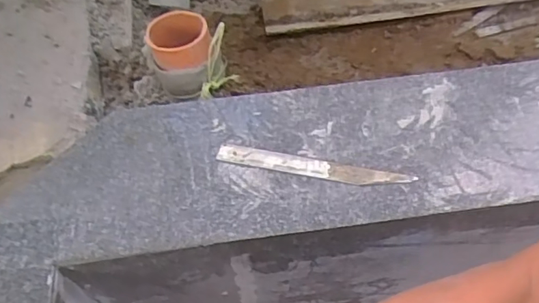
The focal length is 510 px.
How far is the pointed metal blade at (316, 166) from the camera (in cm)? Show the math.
Opposite edges: (217, 152), (405, 183)
Real size ~ 21.8 cm
Size in pixels = sqrt((405 - 217)**2 + (183 - 152)**2) = 191 px
Distance from the camera = focal length * real size / size in pixels = 510 * 21.8 / 191 = 58.2 cm
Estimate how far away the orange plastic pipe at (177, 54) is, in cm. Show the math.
Opposite edges: (178, 10), (178, 98)
Real size ~ 12.4 cm
Size in pixels = 98 - 10 = 88 px
Distance from the camera = focal length * real size / size in pixels = 510 * 12.4 / 88 = 71.9 cm
